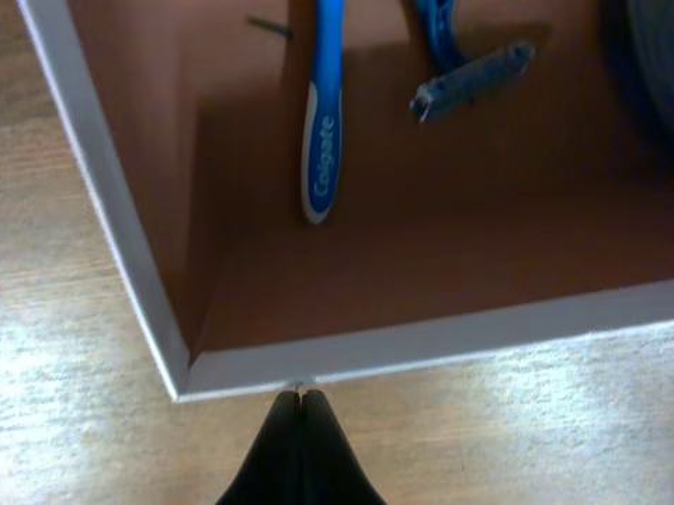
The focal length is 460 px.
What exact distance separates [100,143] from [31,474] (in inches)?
8.74

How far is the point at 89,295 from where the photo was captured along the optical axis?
17.9 cm

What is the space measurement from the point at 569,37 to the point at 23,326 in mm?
235

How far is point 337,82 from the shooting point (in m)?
0.15

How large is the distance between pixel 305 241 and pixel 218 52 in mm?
70

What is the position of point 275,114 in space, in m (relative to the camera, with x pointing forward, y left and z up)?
(0.158, 0.021, 0.048)

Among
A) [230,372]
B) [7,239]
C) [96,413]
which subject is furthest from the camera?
[96,413]

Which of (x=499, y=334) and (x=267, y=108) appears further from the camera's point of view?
(x=267, y=108)

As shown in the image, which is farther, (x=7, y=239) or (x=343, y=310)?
(x=7, y=239)

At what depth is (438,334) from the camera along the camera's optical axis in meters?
0.09

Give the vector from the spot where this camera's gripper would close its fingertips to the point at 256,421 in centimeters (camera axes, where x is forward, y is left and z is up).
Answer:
(11.6, 3.0, -4.5)

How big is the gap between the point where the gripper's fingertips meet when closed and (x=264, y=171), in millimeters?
96

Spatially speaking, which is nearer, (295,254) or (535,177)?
(295,254)

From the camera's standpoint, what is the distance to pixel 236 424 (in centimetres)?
21.0

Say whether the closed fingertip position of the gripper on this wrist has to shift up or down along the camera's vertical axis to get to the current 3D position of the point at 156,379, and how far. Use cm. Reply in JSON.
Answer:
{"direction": "down", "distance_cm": 2.3}

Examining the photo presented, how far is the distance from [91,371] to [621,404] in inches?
9.57

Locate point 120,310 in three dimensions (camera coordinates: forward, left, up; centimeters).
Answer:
(18.3, 9.0, -2.4)

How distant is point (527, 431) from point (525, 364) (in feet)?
0.13

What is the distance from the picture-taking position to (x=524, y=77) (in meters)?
0.16

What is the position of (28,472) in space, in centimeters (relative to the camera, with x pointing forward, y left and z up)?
(21.3, 15.3, -10.9)

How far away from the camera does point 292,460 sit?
6.6 centimetres

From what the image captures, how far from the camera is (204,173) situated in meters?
0.16

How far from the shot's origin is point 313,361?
0.288ft

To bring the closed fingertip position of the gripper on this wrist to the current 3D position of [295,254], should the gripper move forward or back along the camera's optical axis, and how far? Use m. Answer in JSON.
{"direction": "forward", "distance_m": 0.052}

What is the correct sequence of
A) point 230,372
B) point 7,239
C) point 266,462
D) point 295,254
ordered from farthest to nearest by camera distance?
point 7,239 > point 295,254 > point 230,372 > point 266,462

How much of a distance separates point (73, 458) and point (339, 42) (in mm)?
221

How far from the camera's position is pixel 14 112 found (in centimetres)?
15.1
